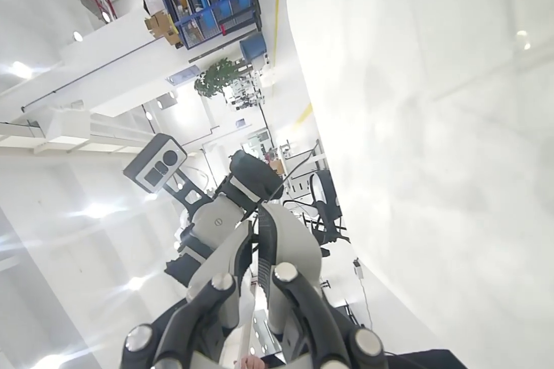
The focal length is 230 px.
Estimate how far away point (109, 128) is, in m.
5.00
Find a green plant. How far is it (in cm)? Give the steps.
Position in the image: (221, 73)
Endpoints: (200, 94), (232, 62)
Apparent size = sqrt((232 - 200)^2 + (94 - 62)^2) = 45 px
Physical size: about 104.9 cm
Depth = focal length * physical size / apparent size = 230 * 104.9 / 45 = 536.2 cm
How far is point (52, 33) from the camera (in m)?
3.96
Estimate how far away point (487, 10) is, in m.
0.12
